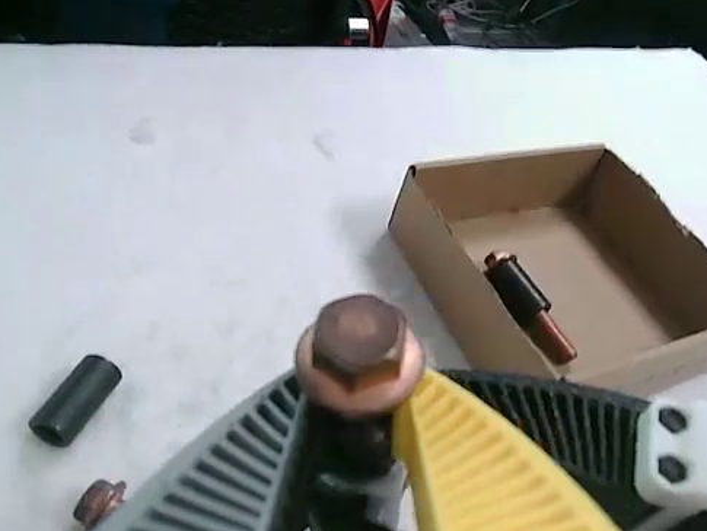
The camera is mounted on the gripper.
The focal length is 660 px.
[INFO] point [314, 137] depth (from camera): 49.6 centimeters.
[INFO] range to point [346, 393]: 11.4 centimeters.
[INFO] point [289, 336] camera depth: 37.0 centimeters.
